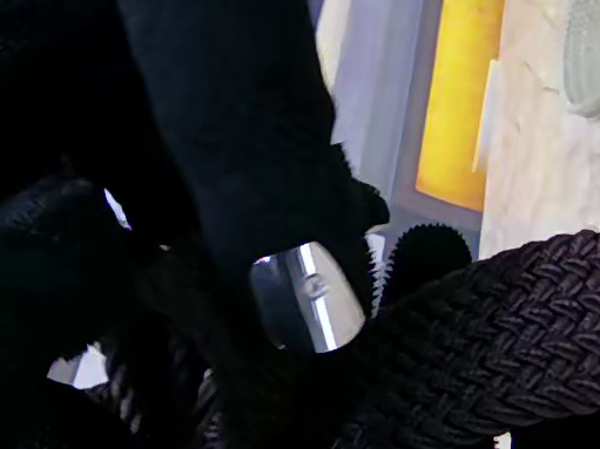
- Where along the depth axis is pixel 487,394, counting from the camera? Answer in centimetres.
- 9.8 centimetres or so.
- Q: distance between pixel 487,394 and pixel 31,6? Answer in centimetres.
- Somewhere around 8.9 centimetres.
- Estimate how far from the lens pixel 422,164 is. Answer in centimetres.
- Close to 56.2 centimetres.
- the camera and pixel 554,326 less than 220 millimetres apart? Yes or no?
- Yes
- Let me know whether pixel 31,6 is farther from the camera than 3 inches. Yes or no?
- Yes
